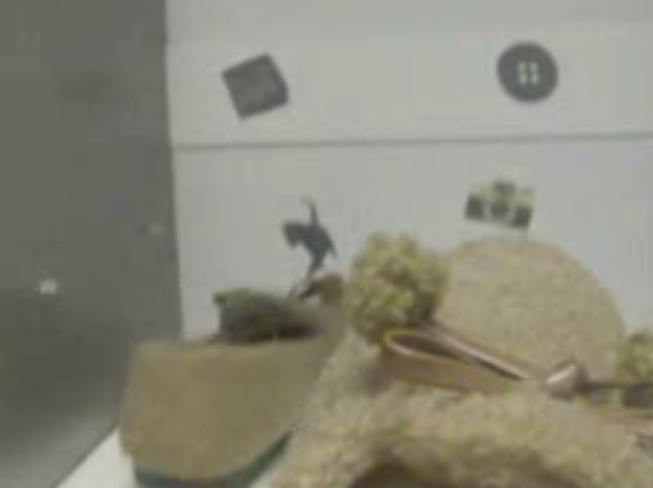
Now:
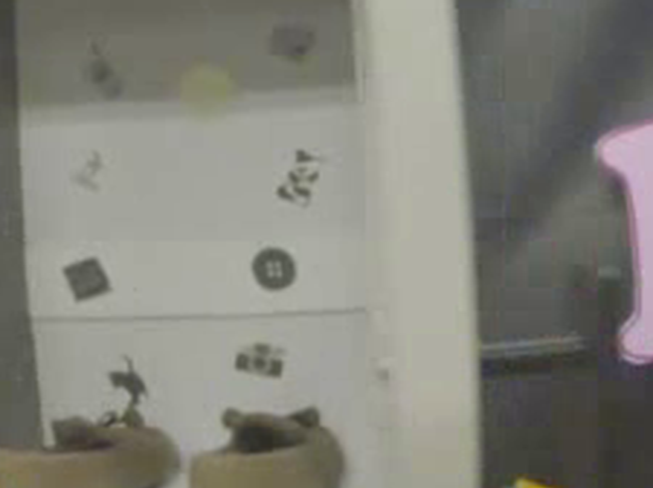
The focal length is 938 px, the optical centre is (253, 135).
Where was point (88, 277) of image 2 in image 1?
[258, 84]
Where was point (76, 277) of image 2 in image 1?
[241, 84]
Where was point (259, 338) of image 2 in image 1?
[501, 172]
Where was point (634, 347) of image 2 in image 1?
out of view
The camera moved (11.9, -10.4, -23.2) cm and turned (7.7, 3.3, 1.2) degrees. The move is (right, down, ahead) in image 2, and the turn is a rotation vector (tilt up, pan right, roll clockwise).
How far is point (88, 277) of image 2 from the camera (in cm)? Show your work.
Same point in image 1: (258, 84)
Lens distortion: too large to triangulate
Depth by eye ≈ 82.2 cm
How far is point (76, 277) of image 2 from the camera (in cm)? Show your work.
Same point in image 1: (241, 84)
Lens distortion: too large to triangulate
Depth by eye ≈ 82.4 cm
